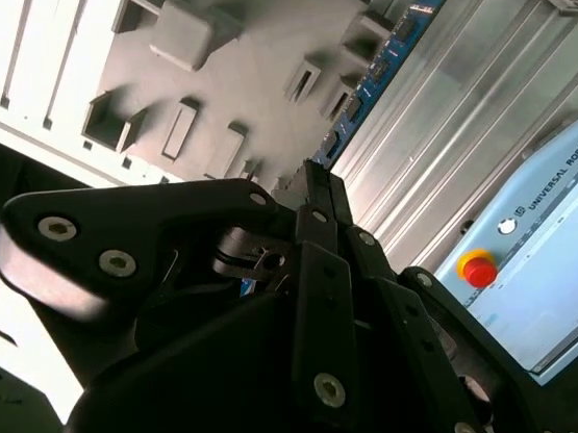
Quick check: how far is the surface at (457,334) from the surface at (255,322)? roughly 6.1 centimetres
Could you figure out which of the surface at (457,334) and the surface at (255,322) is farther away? the surface at (457,334)
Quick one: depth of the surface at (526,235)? roughly 39.5 centimetres
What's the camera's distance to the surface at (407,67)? roughly 35.9 centimetres
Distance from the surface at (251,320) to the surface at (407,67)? roughly 33.5 centimetres
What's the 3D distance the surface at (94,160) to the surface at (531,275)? roughly 45.9 centimetres
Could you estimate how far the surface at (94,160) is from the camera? roughly 40.6 centimetres
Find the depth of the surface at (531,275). roughly 42.4 centimetres
